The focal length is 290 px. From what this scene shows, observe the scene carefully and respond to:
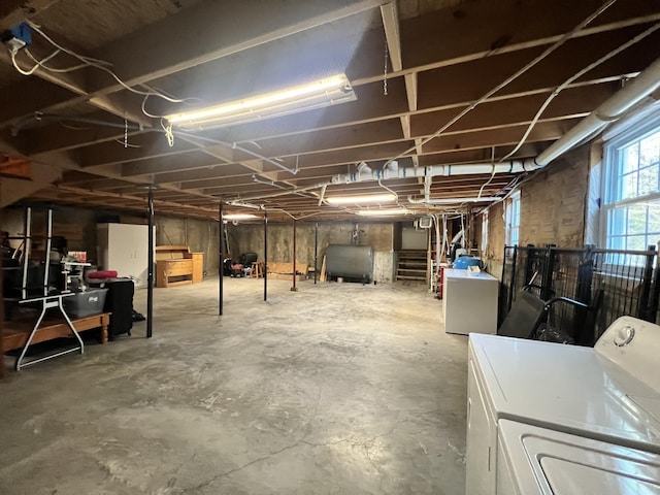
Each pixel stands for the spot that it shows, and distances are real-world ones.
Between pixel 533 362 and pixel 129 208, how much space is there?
8.84 m

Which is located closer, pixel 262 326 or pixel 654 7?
pixel 654 7

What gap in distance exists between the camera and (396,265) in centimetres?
971

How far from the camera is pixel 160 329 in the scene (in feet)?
13.8

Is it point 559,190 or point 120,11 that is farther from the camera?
point 559,190

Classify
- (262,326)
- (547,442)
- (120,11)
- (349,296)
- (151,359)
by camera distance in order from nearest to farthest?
(547,442), (120,11), (151,359), (262,326), (349,296)

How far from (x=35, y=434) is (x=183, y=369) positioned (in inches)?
43.1

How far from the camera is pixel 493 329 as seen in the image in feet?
13.3

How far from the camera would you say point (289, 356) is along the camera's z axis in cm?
326

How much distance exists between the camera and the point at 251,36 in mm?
1102

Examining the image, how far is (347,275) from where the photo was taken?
30.3 ft

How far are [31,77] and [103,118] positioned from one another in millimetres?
420

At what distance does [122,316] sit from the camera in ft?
12.5

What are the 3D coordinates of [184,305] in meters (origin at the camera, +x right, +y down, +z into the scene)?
(-2.93, 1.17, 5.79)

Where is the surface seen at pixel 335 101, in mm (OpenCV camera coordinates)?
(29, -744, 1467)

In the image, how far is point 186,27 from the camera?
48.6 inches

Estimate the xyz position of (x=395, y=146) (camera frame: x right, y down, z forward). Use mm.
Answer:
(593, -911, 2607)

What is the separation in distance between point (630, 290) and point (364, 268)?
24.2 ft

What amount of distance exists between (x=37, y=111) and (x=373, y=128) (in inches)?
87.7

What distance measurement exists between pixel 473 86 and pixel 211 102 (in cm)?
143

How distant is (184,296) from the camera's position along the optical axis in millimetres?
6730

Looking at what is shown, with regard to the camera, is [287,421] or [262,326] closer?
[287,421]

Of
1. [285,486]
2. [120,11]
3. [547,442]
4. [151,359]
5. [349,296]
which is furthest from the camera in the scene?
[349,296]
